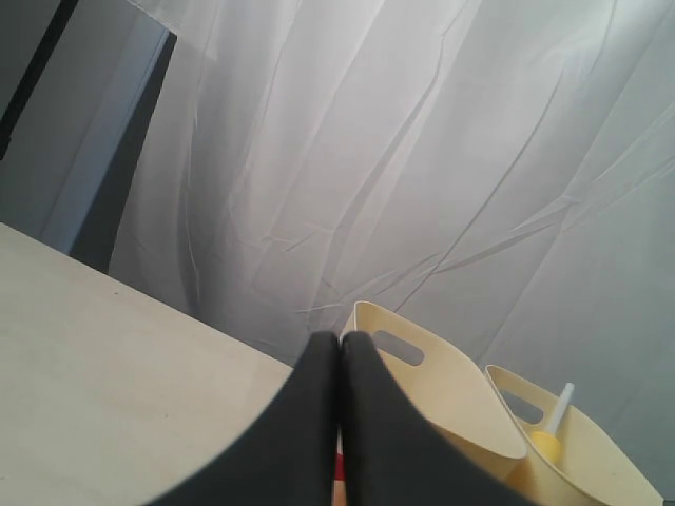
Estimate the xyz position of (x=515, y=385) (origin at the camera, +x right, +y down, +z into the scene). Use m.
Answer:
(0.243, 0.212, 0.712)

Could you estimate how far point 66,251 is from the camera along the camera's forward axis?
108.2 cm

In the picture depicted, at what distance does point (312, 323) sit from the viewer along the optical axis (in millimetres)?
876

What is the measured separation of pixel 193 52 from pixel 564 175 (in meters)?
0.621

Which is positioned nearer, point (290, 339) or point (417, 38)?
point (417, 38)

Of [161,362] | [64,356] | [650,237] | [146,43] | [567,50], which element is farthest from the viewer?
[146,43]

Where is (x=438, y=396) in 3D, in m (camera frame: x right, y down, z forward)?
(0.129, 0.213, 0.663)

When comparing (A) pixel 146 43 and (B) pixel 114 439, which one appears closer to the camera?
(B) pixel 114 439

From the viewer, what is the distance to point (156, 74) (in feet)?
3.119

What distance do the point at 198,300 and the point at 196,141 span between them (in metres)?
0.294

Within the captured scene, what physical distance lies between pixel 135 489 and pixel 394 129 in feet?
1.898

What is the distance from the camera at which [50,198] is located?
1.071 metres

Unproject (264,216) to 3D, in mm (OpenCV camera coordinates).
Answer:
(-119, -21, 854)

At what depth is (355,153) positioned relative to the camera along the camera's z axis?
80.6 cm

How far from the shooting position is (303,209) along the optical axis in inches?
32.98

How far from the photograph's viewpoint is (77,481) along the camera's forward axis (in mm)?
388

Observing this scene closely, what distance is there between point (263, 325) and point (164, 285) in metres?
0.238

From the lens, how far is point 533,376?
86.1 centimetres

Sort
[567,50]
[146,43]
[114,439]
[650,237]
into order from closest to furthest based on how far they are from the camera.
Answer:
1. [114,439]
2. [567,50]
3. [650,237]
4. [146,43]

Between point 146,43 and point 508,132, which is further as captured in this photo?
point 146,43

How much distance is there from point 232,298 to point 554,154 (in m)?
0.572

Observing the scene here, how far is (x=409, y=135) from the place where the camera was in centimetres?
79.2

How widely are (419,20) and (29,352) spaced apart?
0.644 metres
